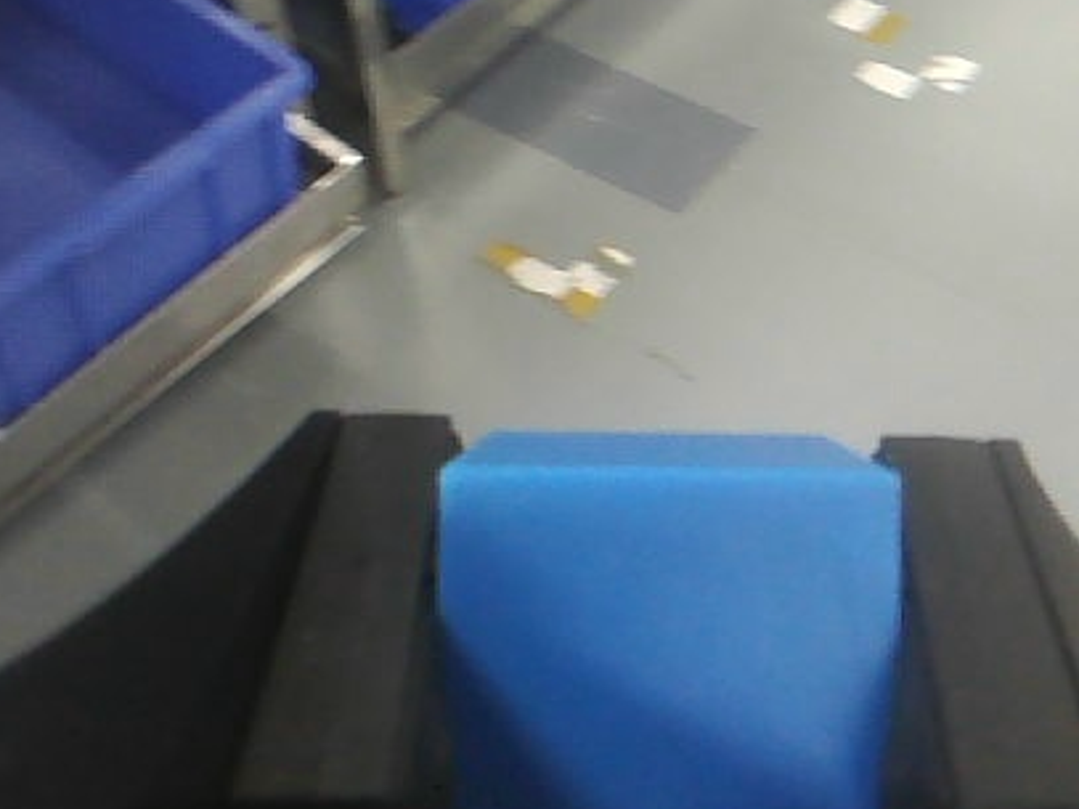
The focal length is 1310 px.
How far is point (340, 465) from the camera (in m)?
0.11
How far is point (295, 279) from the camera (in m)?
1.25
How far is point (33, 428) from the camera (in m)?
1.09
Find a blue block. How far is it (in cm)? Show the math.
Location: (672, 603)
Edges: (450, 682), (890, 688)
Size in pixels = √((890 - 450)² + (688 - 682)²) = 440 px
Actual size ≈ 3.5 cm
Depth = focal length · actual size / size in pixels = 1310 · 3.5 / 440 = 10.4 cm
